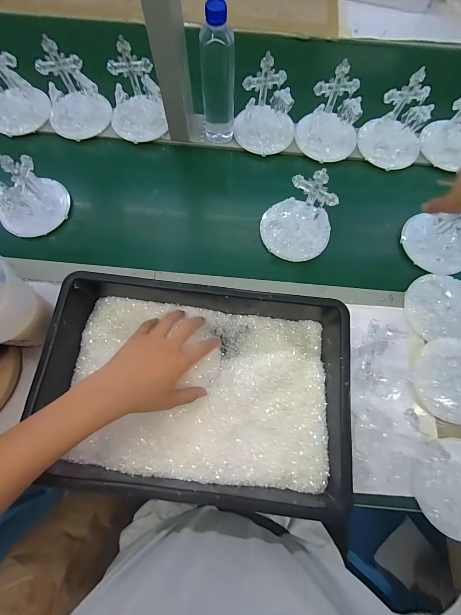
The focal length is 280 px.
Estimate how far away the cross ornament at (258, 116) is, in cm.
56.2
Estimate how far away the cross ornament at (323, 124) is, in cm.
56.0
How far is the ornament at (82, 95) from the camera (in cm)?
56.7
